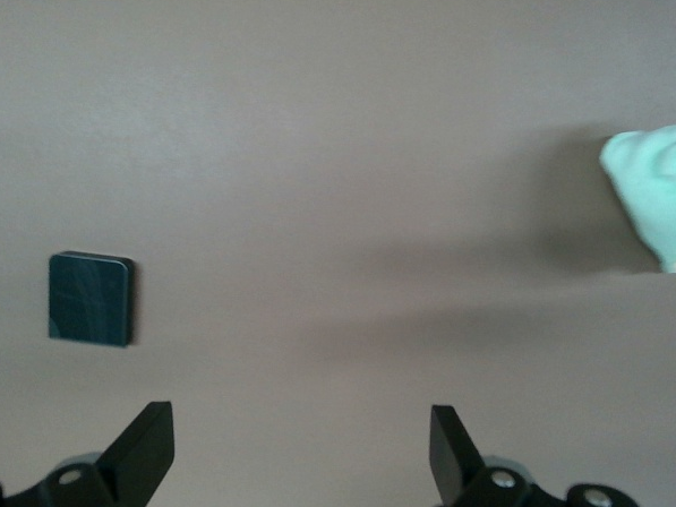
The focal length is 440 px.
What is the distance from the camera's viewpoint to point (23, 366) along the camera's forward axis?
423mm

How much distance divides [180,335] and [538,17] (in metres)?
0.429

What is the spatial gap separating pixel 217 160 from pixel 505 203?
0.860ft

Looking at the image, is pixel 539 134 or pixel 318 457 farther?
pixel 318 457

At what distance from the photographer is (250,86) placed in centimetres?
38.2

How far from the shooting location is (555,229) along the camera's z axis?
0.401m

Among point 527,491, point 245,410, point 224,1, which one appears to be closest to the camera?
point 527,491

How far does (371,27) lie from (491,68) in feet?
0.359

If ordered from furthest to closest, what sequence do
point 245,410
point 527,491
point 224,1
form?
point 245,410, point 224,1, point 527,491

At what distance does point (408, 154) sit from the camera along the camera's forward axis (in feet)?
1.282

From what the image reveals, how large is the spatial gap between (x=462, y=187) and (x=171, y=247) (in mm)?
272

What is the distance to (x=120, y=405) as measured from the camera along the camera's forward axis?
430 mm

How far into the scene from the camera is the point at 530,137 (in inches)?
15.27

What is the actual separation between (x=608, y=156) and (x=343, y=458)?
1.224 ft

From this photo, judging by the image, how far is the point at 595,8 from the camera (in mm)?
371

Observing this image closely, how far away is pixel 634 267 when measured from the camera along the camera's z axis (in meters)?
0.406

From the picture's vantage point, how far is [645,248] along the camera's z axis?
40.4 cm

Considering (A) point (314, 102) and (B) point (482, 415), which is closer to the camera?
(A) point (314, 102)

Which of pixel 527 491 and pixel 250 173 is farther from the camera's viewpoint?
pixel 250 173

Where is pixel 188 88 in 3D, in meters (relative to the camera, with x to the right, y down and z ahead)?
(-0.131, -0.145, 0.382)

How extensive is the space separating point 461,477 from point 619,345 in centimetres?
38.9

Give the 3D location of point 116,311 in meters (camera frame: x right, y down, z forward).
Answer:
(-0.204, 0.054, 0.399)

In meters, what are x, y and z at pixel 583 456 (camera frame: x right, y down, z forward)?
(0.247, 0.204, 0.436)
